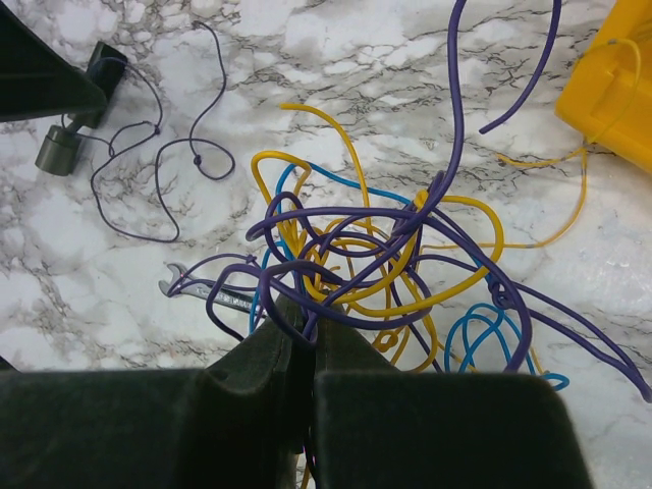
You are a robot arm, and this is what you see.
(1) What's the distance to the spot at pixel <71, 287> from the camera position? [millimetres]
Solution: 358 mm
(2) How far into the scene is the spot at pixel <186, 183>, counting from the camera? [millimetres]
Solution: 313 mm
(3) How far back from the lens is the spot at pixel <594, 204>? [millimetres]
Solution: 191 mm
